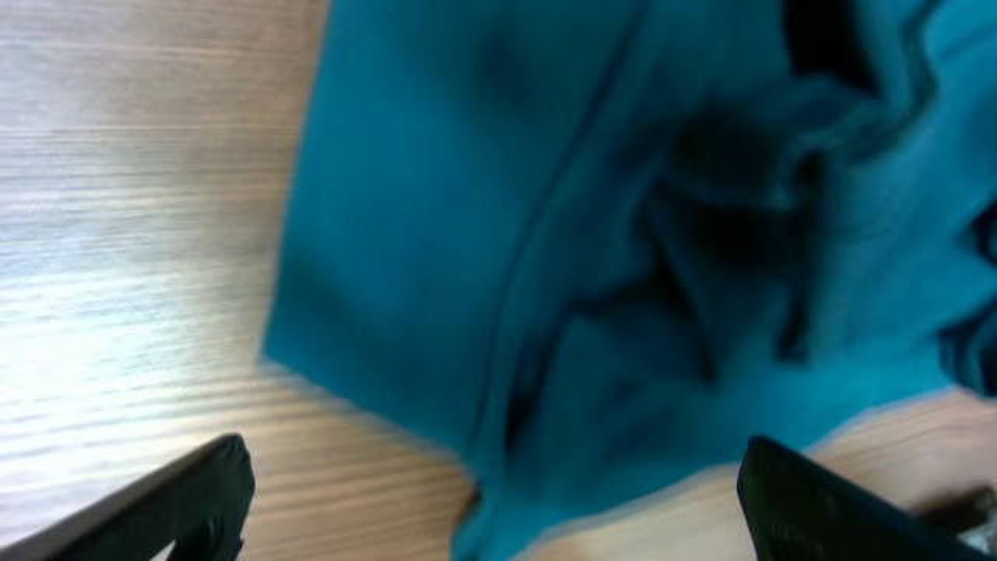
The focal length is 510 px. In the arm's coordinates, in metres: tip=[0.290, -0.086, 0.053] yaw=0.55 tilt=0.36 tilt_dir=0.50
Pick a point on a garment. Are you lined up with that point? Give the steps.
Garment: pixel (634, 254)
Going straight down, the gripper lands at: (417, 296)
Error right in the picture ≈ 0.074 m
Error up in the picture ≈ 0.004 m
Picture right, in the arm's axes = (cos(yaw), sin(yaw)) = (cos(0.55), sin(0.55)) = (0.853, 0.523)
Picture up, in the arm's axes = (-sin(yaw), cos(yaw)) = (-0.523, 0.853)
Move = error right × picture right + error up × picture up = 0.074 × (0.853, 0.523) + 0.004 × (-0.523, 0.853) = (0.061, 0.042) m
Target = tip + move = (0.290, -0.086) + (0.061, 0.042) = (0.351, -0.044) m
Length of the move = √(0.061² + 0.042²) = 0.074 m
Lined up (within 0.02 m)? 0.074 ≥ 0.02, so no
